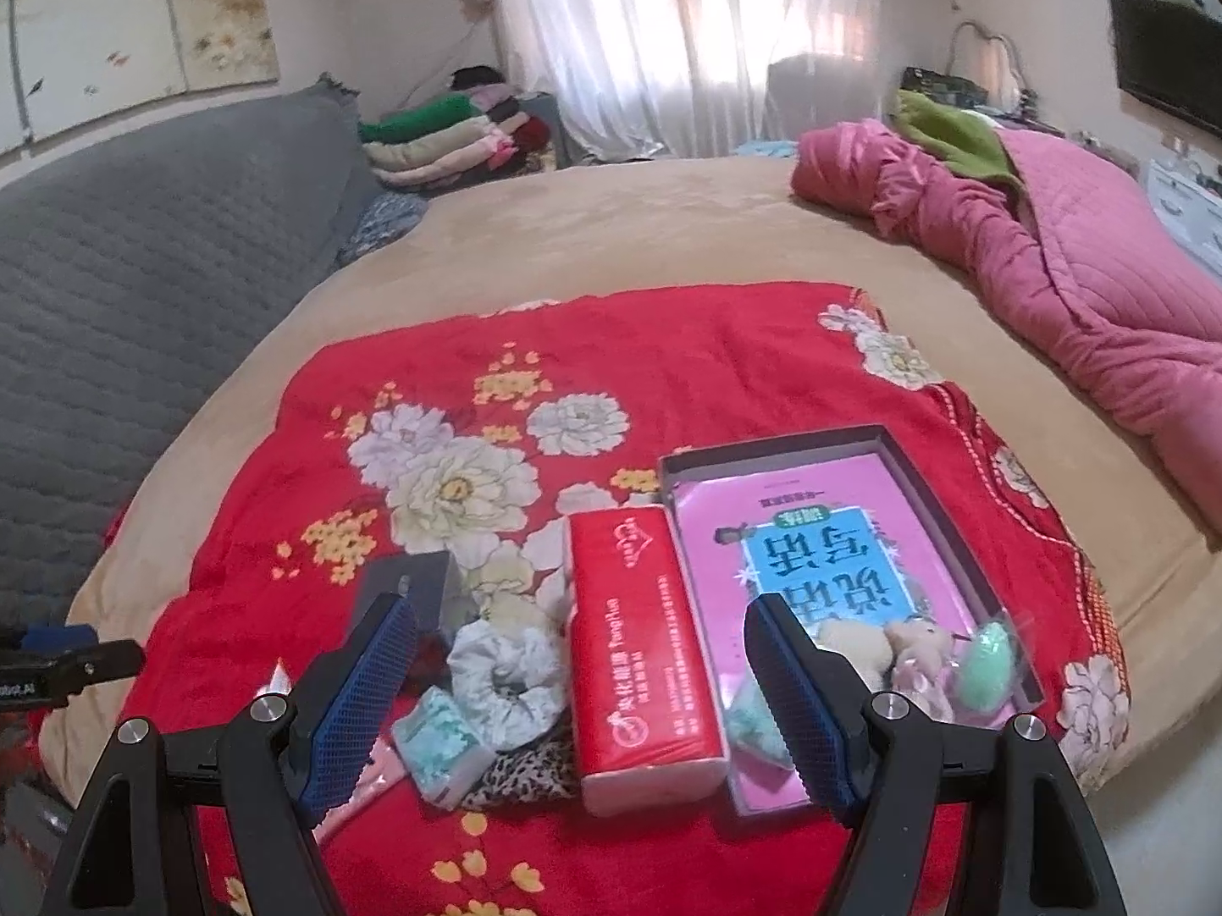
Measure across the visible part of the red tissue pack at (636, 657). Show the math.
Actual span ≈ 7.2 cm
Edge pixels: (570, 668), (703, 647)
Span in the image = √((703 − 570)² + (668 − 647)²) = 135 px
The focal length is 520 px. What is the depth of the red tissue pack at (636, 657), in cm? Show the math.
Distance from the camera = focal length × actual span / span in the image = 520 × 7.2 / 135 = 27.7 cm
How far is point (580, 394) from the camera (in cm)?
60.4
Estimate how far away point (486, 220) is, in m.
1.286
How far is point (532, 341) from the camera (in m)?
0.695
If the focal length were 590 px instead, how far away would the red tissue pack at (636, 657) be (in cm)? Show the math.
Distance from the camera = focal length × actual span / span in the image = 590 × 7.2 / 135 = 31.5 cm
